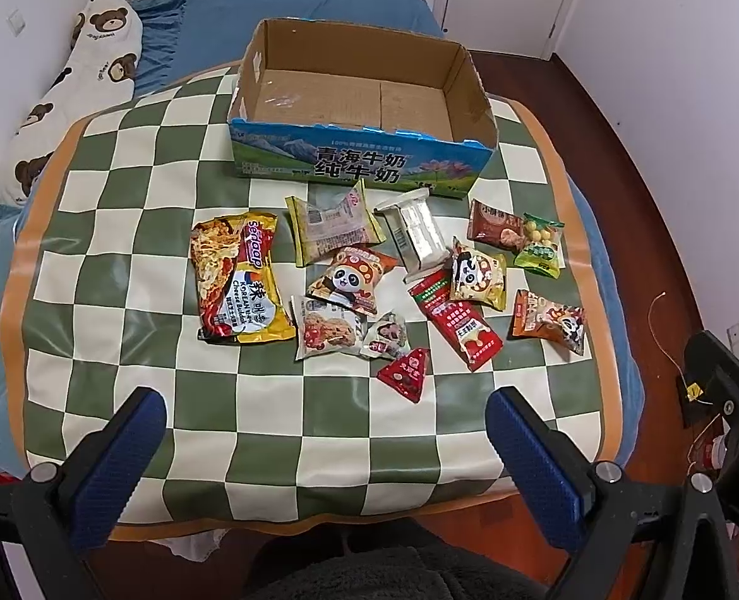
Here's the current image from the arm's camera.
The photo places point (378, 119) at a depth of 638mm.
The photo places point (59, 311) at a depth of 432mm.
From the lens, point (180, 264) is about 500mm away.
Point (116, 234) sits 495mm from the camera.
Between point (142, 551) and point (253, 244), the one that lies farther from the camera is point (142, 551).
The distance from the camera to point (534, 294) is 560mm.
